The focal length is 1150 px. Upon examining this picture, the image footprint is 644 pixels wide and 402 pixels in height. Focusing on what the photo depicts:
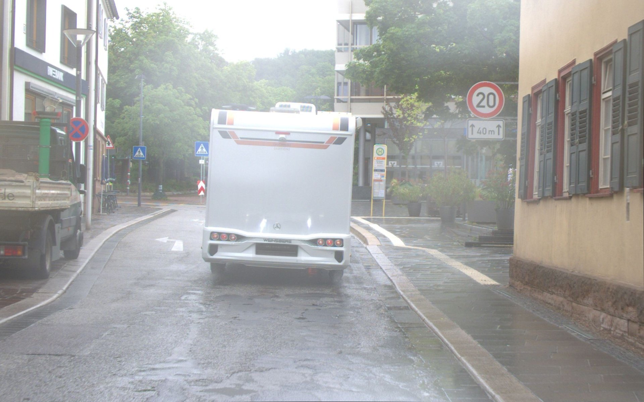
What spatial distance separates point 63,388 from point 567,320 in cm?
650

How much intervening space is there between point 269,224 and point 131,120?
4784 cm

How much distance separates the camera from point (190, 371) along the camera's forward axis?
9.11 m

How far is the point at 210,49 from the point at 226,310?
6469 cm

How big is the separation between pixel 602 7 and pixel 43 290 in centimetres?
788

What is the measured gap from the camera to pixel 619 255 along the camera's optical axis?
11778mm

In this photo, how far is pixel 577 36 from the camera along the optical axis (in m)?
14.3

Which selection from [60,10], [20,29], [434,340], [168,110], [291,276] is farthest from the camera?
[168,110]

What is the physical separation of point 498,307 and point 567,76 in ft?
10.1

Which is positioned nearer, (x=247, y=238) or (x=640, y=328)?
(x=640, y=328)

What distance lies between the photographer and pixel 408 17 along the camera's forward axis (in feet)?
76.9

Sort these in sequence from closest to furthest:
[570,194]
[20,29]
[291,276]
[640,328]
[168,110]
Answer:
[640,328], [570,194], [291,276], [20,29], [168,110]

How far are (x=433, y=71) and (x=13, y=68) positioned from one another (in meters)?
11.7

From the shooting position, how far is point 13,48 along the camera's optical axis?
99.2 ft

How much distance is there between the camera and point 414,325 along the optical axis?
13.0 m

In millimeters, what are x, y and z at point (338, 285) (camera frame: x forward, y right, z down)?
(17338, 289, 1335)

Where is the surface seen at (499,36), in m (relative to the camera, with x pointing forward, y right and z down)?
(23.76, 3.72, -3.29)

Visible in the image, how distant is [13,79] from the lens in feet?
99.1

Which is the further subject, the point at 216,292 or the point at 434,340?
the point at 216,292

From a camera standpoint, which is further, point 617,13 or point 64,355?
point 617,13

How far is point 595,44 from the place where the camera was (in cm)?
1309

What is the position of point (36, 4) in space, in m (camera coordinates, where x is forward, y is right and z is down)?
(31.90, -7.86, -5.31)

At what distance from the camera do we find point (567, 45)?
48.8 feet
